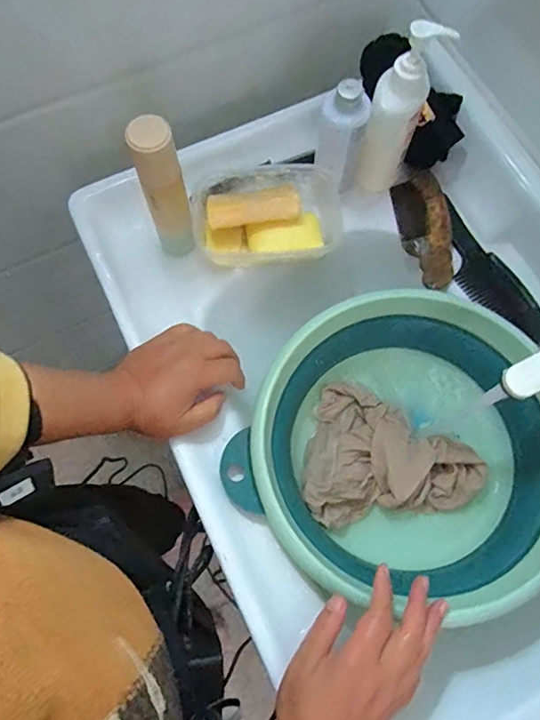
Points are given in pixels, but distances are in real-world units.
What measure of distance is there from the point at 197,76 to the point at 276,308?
301 millimetres

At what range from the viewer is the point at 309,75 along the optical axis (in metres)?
0.668

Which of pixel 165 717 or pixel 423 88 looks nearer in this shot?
pixel 165 717

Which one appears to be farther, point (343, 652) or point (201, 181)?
point (201, 181)

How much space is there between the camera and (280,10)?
591 millimetres

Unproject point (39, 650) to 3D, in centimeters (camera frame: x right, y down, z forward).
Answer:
(-10.7, 13.5, 23.5)

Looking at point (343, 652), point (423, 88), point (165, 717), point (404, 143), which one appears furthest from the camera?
point (404, 143)

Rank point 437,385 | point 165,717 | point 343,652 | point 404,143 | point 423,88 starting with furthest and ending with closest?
point 437,385, point 404,143, point 423,88, point 343,652, point 165,717

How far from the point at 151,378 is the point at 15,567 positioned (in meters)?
0.225

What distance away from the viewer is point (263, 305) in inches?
23.38

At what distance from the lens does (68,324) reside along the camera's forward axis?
2.997 feet

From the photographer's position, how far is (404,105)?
492mm

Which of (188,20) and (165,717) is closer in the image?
(165,717)

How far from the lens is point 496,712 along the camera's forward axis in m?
0.454

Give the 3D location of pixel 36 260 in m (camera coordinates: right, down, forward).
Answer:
(-0.354, -0.150, 0.761)

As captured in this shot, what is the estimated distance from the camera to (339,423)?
578 millimetres

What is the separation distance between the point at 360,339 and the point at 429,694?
0.353m

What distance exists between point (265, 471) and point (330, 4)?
21.76 inches

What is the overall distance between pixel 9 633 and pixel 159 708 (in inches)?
5.17

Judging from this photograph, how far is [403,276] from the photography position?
0.614 m

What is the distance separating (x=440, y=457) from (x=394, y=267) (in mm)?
231

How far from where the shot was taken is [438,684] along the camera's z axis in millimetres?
482

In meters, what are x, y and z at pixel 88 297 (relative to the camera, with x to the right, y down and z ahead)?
(-0.320, -0.111, 0.888)
